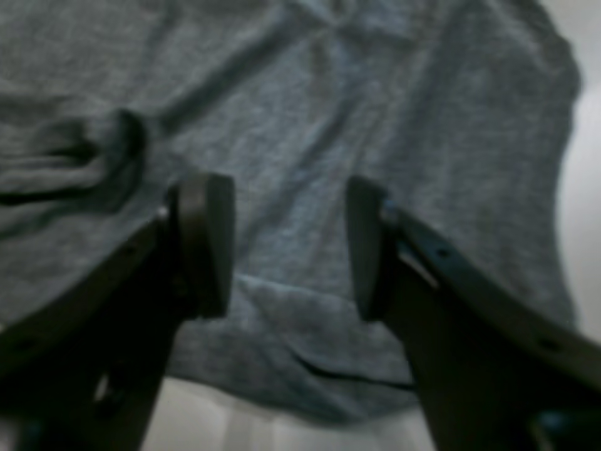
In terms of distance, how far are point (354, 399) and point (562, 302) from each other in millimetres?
126

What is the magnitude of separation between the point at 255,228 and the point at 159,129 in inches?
2.84

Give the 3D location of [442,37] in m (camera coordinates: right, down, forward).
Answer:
(0.086, -0.113, 0.210)

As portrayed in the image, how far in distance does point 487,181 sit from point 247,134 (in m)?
0.137

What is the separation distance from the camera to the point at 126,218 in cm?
16.8

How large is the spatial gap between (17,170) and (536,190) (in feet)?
0.908

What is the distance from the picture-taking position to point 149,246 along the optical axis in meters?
0.078

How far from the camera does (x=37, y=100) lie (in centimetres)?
16.9

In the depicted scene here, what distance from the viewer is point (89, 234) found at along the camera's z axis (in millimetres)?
165

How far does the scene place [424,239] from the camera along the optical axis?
0.271 ft

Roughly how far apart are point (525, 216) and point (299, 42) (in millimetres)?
163

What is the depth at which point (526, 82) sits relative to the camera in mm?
213

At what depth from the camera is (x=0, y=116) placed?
16.7 centimetres

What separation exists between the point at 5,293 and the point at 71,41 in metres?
0.134

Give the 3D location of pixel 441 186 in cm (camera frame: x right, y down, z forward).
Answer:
(7.8, -2.2, 19.4)

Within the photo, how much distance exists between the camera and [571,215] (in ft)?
0.668

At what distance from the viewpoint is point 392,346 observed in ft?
0.554

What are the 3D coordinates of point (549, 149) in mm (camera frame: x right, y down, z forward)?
(148, -45, 208)
